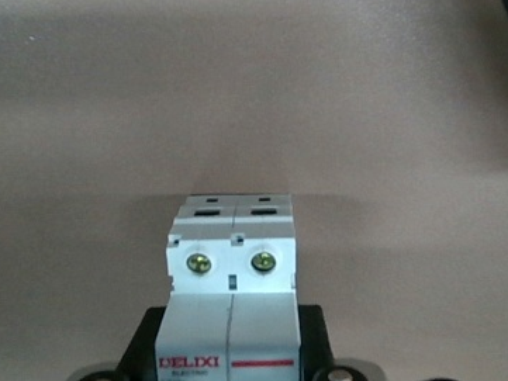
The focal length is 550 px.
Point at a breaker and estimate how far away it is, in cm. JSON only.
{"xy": [230, 331], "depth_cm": 13.7}
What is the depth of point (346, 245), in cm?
19.3
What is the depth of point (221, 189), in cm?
19.0
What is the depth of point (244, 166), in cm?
18.7
